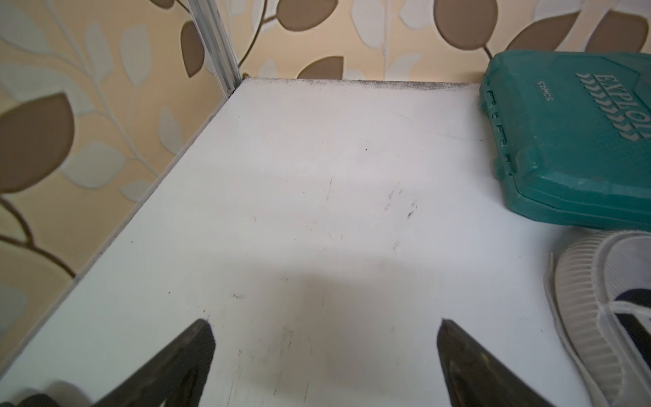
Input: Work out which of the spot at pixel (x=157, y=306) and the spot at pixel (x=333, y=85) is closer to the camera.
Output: the spot at pixel (x=157, y=306)
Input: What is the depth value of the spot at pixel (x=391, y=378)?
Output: 16 centimetres
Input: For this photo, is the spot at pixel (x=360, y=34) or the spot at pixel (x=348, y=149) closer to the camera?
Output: the spot at pixel (x=348, y=149)
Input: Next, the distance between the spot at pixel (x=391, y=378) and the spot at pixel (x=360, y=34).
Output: 45 centimetres
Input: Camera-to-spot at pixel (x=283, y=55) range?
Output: 44 centimetres
